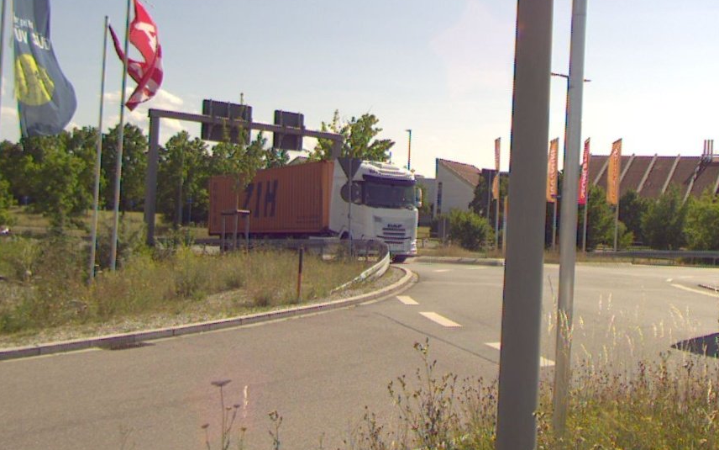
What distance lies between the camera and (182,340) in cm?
902

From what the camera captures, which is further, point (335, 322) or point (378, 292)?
point (378, 292)

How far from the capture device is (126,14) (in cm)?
2166

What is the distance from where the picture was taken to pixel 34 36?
18.0 m

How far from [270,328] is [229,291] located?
4.23 meters

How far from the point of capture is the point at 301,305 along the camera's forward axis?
11963 millimetres

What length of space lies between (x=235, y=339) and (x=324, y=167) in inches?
970

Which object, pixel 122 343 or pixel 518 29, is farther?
pixel 122 343

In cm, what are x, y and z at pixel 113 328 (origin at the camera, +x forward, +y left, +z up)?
(929, 272, -110)

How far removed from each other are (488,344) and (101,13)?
771 inches

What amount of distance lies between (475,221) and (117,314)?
6496 cm

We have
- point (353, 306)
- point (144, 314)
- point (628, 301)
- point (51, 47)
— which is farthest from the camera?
point (51, 47)

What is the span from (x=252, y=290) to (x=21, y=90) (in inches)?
301

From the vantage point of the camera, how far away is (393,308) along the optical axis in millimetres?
12035

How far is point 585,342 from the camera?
9001 millimetres

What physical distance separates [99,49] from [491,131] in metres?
23.6

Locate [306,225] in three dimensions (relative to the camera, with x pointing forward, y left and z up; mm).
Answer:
(35216, 2256, -12)

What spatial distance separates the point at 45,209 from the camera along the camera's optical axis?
2940 cm

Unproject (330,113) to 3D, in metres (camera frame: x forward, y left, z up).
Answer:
(67.61, 2.34, 8.77)

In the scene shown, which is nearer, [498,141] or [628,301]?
[498,141]

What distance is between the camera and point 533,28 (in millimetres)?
3070

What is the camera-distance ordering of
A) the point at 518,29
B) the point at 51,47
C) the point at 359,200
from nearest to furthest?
the point at 518,29 → the point at 51,47 → the point at 359,200

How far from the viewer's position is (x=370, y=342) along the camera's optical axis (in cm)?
899
